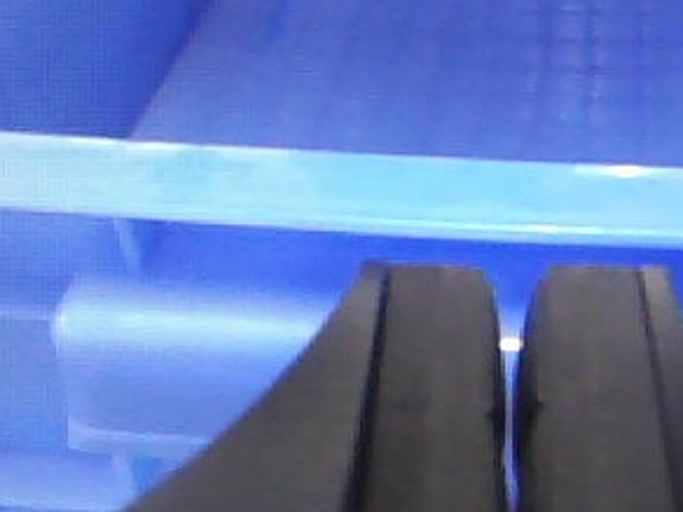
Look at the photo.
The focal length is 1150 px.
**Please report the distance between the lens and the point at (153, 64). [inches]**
17.4 in

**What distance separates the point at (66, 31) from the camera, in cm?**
36.8 cm

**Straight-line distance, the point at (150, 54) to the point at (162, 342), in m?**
0.271 m

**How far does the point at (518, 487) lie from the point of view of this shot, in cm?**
8.7 cm

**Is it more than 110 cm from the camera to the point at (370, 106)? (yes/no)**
no

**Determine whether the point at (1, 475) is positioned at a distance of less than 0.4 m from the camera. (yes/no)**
yes

